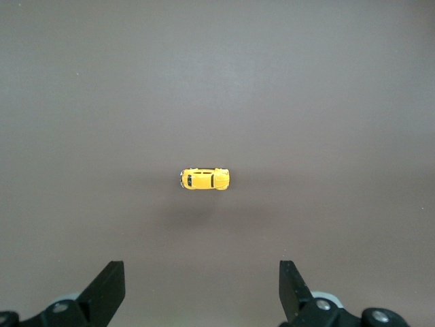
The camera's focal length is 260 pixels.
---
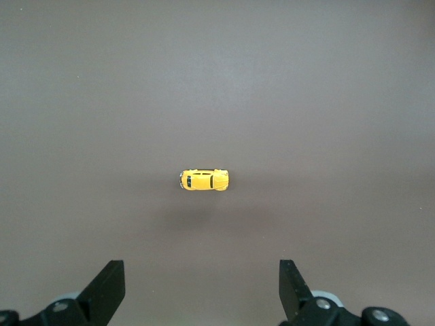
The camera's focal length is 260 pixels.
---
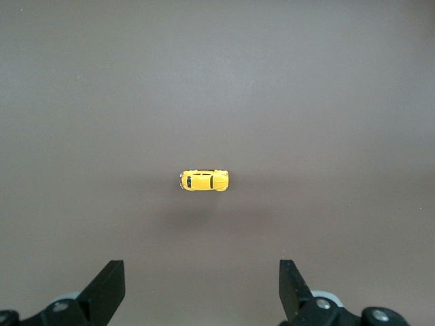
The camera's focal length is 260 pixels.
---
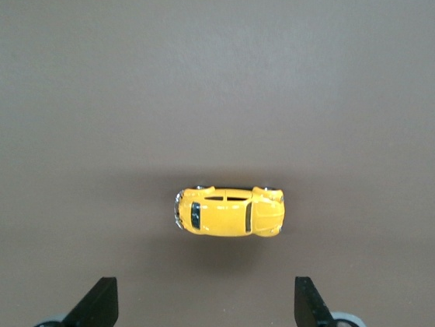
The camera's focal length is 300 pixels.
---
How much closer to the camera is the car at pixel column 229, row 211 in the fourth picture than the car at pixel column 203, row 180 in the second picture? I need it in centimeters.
29.6
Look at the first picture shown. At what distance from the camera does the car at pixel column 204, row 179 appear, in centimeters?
56.9
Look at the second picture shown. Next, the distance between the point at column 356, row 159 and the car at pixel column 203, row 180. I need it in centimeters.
35.4
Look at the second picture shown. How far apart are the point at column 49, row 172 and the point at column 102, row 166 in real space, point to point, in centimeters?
12.6
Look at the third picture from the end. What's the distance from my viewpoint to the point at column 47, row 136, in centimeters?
59.1
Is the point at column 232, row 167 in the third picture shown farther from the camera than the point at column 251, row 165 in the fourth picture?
Yep.
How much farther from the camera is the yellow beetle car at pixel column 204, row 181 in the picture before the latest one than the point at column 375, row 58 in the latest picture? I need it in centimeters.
28.8
